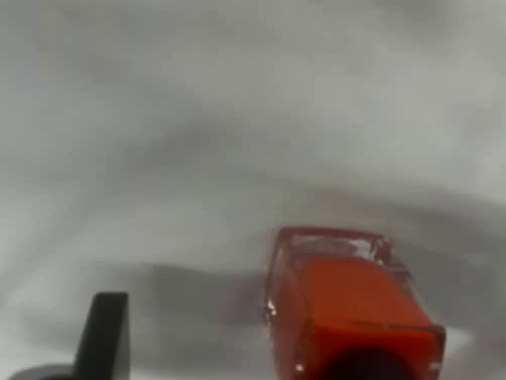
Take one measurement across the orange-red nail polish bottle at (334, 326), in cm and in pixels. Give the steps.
Physical size ≈ 3.2 cm
Endpoints: (270, 339), (424, 309)
Apparent size = sqrt((424 - 270)^2 + (339 - 309)^2) = 157 px
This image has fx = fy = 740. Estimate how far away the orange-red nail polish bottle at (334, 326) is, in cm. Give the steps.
Distance from the camera = focal length * physical size / apparent size = 740 * 3.2 / 157 = 15.1 cm
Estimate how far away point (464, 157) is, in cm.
16.2
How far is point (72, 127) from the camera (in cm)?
16.0
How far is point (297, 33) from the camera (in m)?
0.152
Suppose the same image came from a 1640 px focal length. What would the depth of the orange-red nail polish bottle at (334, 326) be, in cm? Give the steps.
Distance from the camera = focal length * physical size / apparent size = 1640 * 3.2 / 157 = 33.4 cm
